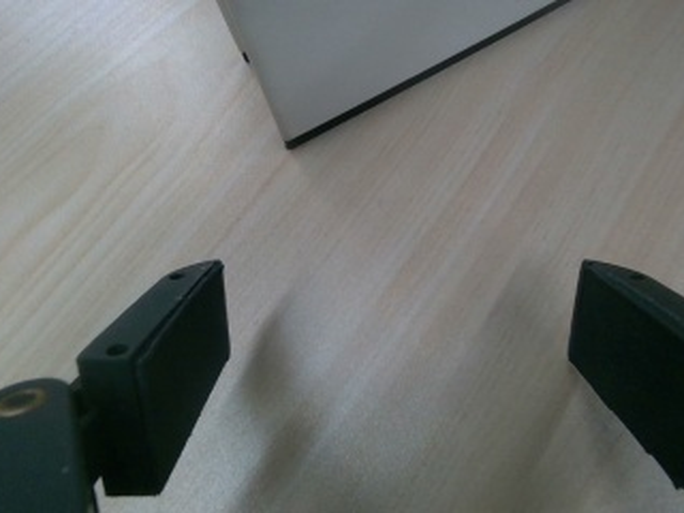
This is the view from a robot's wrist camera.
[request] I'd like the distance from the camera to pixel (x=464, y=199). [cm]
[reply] 12.7 centimetres
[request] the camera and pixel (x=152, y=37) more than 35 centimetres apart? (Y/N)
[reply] N
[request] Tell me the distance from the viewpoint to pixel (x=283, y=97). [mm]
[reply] 129 millimetres
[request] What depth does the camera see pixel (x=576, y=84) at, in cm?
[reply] 13.6 centimetres
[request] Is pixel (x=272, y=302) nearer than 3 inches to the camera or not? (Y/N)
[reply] N
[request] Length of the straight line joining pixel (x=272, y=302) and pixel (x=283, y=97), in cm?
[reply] 5.7 centimetres
